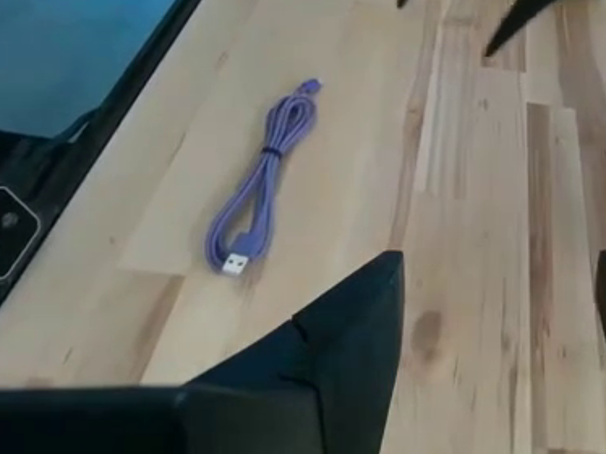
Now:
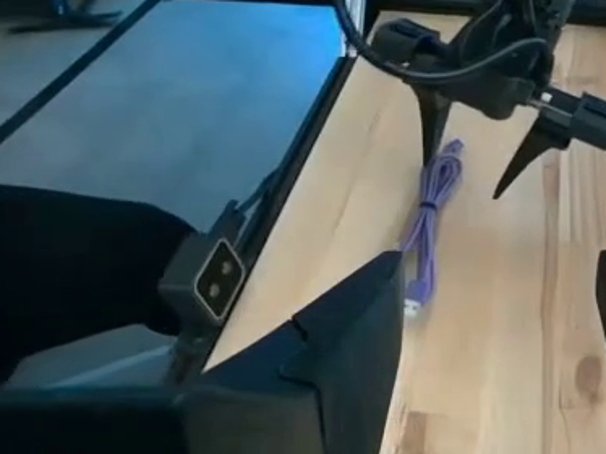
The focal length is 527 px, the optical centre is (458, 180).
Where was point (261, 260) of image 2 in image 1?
[69, 207]
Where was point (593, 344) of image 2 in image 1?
[436, 300]
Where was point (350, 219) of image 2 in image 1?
[182, 165]
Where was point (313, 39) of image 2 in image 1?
out of view
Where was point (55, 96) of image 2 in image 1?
out of view
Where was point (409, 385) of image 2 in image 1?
[229, 347]
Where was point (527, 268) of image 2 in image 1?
[375, 220]
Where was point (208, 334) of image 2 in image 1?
out of view
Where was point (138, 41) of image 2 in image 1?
out of view
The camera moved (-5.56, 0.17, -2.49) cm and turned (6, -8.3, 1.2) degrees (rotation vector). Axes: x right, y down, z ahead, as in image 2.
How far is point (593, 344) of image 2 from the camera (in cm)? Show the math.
Same point in image 1: (436, 300)
Lens distortion: small
Corrected for the turn = (436, 300) rotated by (-6, 8.3, -1.2) degrees = (516, 360)
Parallax in x = 516 - 593 = -77 px
Pixels from centre = 516 - 458 = 58 px
Depth = (focal length * move right - pixels from centre * move ahead) / parallax = (527 * (-5.56) - 58 * (-2.49)) / (-77) = (-2930.12 - (-144.42)) / (-77) = -2785.7 / (-77) = 36.2 cm
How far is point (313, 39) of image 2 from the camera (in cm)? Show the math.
Same point in image 1: out of view, so can't triangulate
Estimated depth ≈ 217.6 cm
